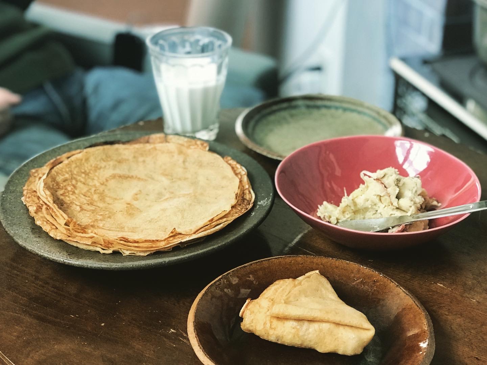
Does the drinking glass at (x=190, y=77) measure wider than 3cm across? Yes or no?
Answer: yes
Work out how long the drinking glass at (x=190, y=77) is. (Unit: centimetres)
Answer: 11.7
What's your best estimate of how long the folded pastry at (x=307, y=317) is? (Unit: centimetres)
Answer: 9.3
Estimate the physical length of the crepe at (x=137, y=194) from the picture. (Unit: centimetres)
Answer: 19.6
Depth to the gray ceramic plate at (x=309, y=122), please. (Unit: centimetres)
Answer: 88.1
Okay, and how long is the mashed potato in bowl at (x=381, y=199)? (Unit: centimetres)
Answer: 9.7
In this picture, how far from the camera is the mashed potato in bowl at (x=381, y=199)? (Unit: centimetres)
Answer: 65.6
Give me a length estimate for the glossy pink bowl at (x=373, y=154). (Unit: centimetres)
Answer: 18.7
